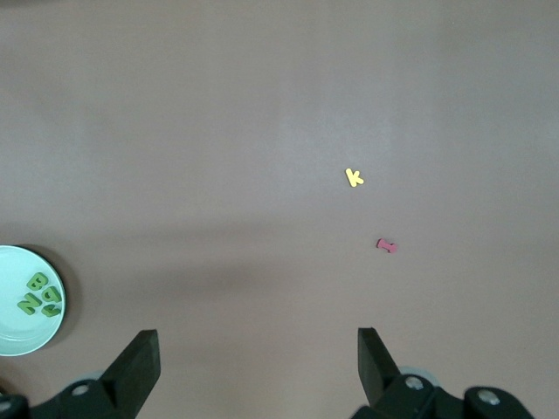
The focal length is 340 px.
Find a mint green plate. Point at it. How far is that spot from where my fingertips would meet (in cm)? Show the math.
Where the fingertips would meet: pixel (259, 333), depth ≈ 16.4 cm
Mint green plate: pixel (31, 290), depth ≈ 60.3 cm
Forward = object depth − fingertip depth = 60.3 − 16.4 = 43.9 cm
Right of the fingertips ≈ -43.9 cm
Down from the fingertips ≈ 8.3 cm
Distance = √(forward² + right² + down²) = √(43.9² + (-43.9)² + 8.3²) = 62.6 cm
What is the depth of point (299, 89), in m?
0.586
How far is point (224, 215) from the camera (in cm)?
60.4
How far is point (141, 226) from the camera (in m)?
0.605
